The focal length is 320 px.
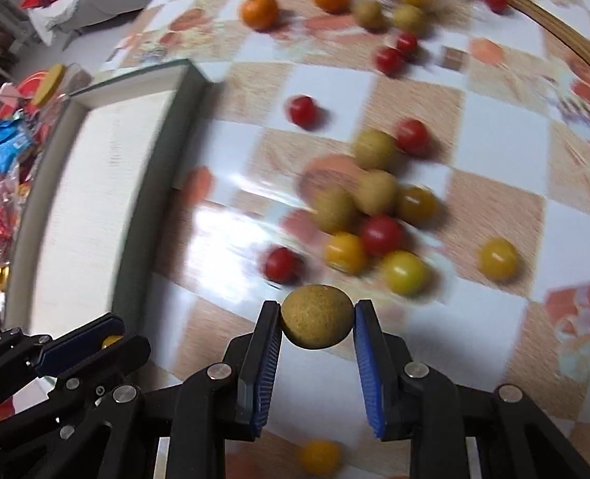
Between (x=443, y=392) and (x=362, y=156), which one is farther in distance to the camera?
(x=362, y=156)

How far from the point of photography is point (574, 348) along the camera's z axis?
12.3 centimetres

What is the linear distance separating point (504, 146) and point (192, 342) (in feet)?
0.793

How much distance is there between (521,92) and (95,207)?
36.6 cm

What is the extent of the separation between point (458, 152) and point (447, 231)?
5.2 cm

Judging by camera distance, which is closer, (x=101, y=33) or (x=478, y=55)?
(x=478, y=55)

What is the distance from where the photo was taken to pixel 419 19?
184 millimetres

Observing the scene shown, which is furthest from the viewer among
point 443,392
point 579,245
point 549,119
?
point 549,119

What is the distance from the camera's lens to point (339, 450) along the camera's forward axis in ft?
0.505

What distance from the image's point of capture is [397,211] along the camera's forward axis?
0.166 m

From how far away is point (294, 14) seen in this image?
247mm

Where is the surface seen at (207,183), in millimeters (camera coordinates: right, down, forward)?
(-64, -40, 224)

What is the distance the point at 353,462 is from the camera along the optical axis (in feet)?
0.493

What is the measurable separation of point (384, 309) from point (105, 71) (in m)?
0.440

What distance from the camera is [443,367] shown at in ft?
0.490

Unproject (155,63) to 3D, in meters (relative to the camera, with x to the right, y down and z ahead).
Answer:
(-0.161, -0.195, 0.294)

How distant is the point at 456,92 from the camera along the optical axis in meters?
0.181

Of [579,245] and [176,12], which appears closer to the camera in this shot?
[579,245]

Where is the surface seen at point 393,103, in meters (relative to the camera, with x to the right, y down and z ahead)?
(0.065, -0.092, 0.194)

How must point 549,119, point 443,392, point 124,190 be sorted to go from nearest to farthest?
point 443,392 < point 549,119 < point 124,190

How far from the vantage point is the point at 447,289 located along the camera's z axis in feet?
0.520

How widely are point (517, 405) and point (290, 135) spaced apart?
7.92 inches

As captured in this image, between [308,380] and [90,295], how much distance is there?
0.198 m
